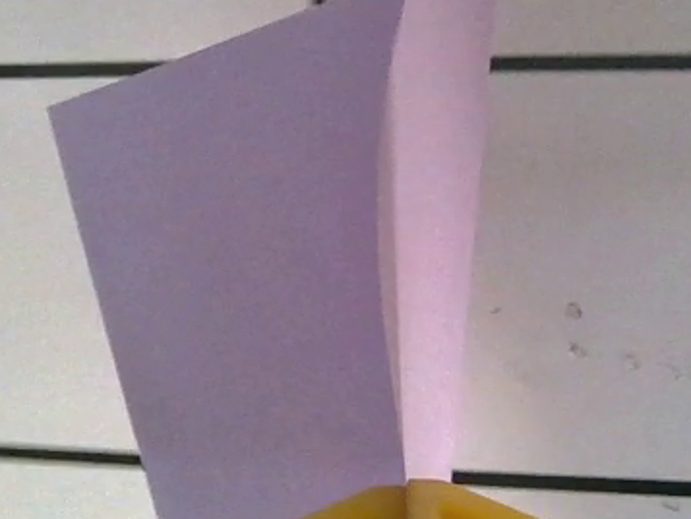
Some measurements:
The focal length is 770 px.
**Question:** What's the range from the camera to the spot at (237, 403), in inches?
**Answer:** 5

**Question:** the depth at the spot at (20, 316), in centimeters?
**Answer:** 20

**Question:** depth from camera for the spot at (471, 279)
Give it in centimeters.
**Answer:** 18

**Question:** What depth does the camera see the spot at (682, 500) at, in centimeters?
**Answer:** 18

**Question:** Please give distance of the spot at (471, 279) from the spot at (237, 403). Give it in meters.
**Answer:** 0.08

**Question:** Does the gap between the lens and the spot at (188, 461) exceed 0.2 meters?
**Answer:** Nope.

